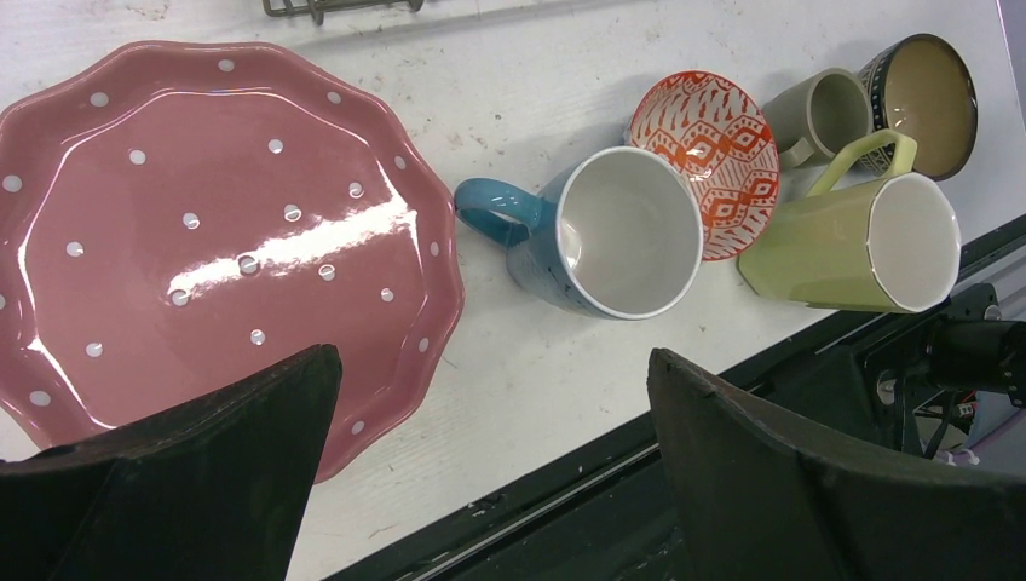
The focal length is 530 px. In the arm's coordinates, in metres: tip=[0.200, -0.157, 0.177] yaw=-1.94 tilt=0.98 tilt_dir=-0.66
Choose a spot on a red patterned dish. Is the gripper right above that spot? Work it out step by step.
Red patterned dish: at (696, 124)
Going straight down, the gripper lands at: (413, 339)
Offset right in the picture: about 0.201 m
Offset up in the picture: about 0.144 m
Picture right, in the arm's axes = (cos(yaw), sin(yaw)) = (cos(-1.94), sin(-1.94)) = (-0.361, -0.933)
Picture up, in the arm's axes = (-sin(yaw), cos(yaw)) = (0.933, -0.361)
Move = offset right * picture right + offset up * picture up = 0.201 * (-0.361, -0.933) + 0.144 * (0.933, -0.361) = (0.062, -0.240) m
Target = tip + move = (0.200, -0.157) + (0.062, -0.240) = (0.262, -0.397) m
Length of the move = sqrt(0.062^2 + (-0.240)^2) = 0.248 m
Lined up (within 0.02 m)? 0.248 >= 0.02, so no
